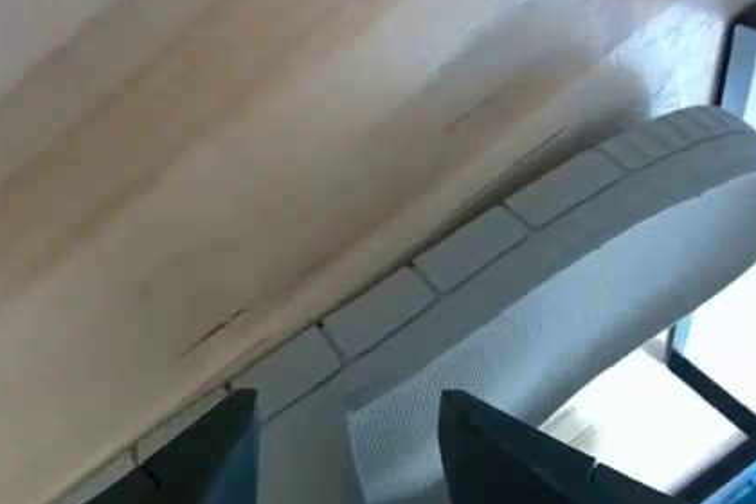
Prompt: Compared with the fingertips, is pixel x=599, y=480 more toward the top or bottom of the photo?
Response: bottom

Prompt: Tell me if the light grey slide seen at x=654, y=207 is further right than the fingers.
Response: yes

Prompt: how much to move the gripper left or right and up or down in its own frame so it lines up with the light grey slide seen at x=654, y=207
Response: right 6.4cm, up 3.3cm

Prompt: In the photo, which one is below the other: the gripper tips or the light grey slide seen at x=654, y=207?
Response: the gripper tips

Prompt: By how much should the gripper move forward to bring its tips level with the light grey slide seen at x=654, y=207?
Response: 2.9cm

